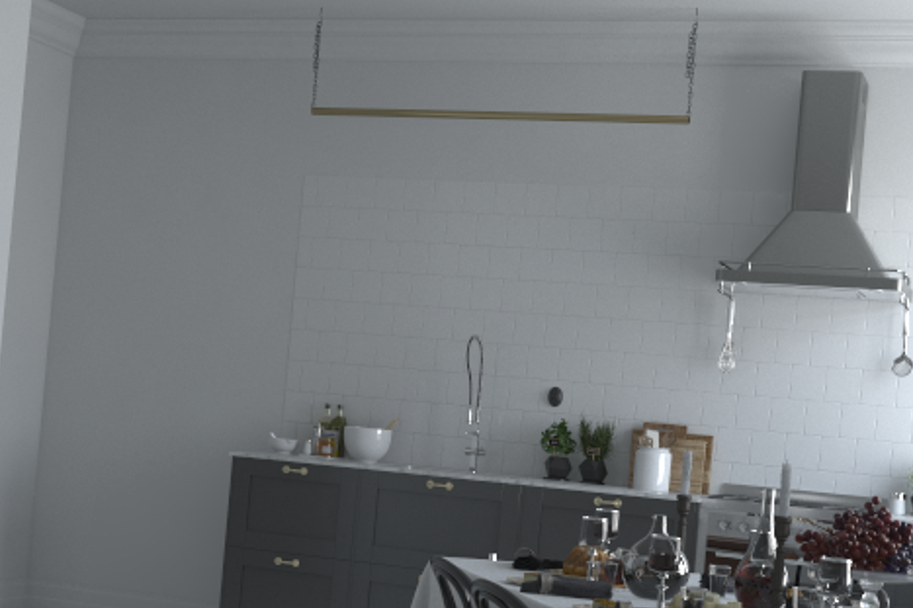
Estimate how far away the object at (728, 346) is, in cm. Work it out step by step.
Opposite edges: (731, 297), (730, 370)
Physical size ≈ 35.4 cm
Size in the image = √((731 − 730)² + (370 − 297)²) = 73 px
Focal length ≈ 1730 px
Depth = focal length × physical size / size in the image = 1730 × 35.4 / 73 = 838.9 cm
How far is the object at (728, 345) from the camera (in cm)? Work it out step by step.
Opposite edges: (734, 294), (721, 371)
Physical size ≈ 38.2 cm
Size in the image = √((734 − 721)² + (371 − 294)²) = 78 px
Depth = focal length × physical size / size in the image = 1730 × 38.2 / 78 = 847.3 cm
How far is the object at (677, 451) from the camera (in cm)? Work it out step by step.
Opposite edges: (632, 459), (713, 459)
Physical size ≈ 39.7 cm
Size in the image = 713 − 632 = 81 px
Depth = focal length × physical size / size in the image = 1730 × 39.7 / 81 = 847.9 cm
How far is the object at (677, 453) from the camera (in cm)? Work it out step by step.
Opposite edges: (632, 460), (712, 460)
Physical size ≈ 39.3 cm
Size in the image = 712 − 632 = 80 px
Depth = focal length × physical size / size in the image = 1730 × 39.3 / 80 = 849.9 cm
